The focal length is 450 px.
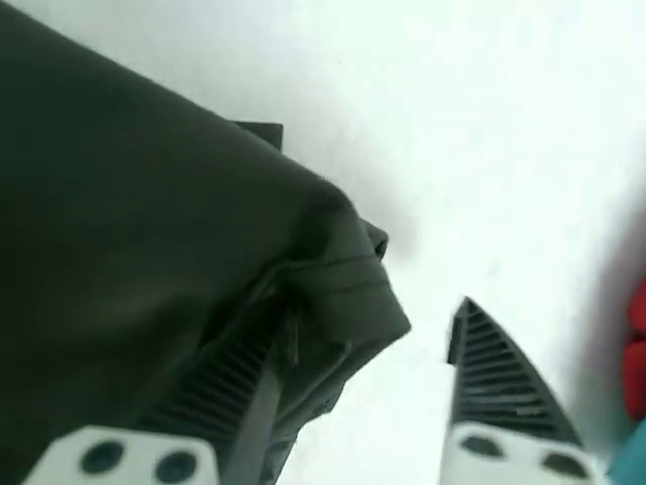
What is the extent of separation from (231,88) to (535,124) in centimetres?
8.9

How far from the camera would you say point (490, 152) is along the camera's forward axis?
0.443 ft

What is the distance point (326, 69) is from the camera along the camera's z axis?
130mm

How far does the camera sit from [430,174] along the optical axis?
0.14 m

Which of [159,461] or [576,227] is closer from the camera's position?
[159,461]

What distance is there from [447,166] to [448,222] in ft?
0.06

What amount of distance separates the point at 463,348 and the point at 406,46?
8.4 centimetres

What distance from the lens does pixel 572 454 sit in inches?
2.89

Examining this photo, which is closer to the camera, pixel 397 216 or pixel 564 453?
pixel 564 453

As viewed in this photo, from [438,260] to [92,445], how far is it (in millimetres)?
104

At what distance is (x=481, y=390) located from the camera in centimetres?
9.0

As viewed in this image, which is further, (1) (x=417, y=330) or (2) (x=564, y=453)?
(1) (x=417, y=330)

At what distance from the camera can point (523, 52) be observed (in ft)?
0.42

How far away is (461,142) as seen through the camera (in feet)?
0.44

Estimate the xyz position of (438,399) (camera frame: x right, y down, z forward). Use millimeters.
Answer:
(36, 52, 153)

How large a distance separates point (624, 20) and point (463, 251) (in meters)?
0.08

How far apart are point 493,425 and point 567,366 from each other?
84 mm

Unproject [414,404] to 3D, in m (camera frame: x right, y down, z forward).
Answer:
(0.028, 0.054, 0.153)

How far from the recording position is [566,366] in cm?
15.0

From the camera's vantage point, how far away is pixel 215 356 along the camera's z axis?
100 mm

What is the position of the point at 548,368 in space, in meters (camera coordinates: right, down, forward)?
(0.071, 0.041, 0.150)
